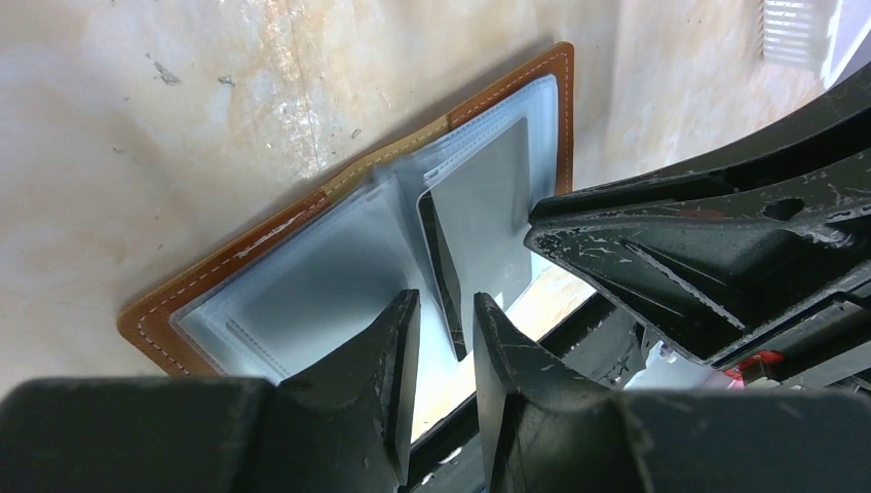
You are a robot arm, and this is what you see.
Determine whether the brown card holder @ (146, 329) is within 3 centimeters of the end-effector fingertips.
no
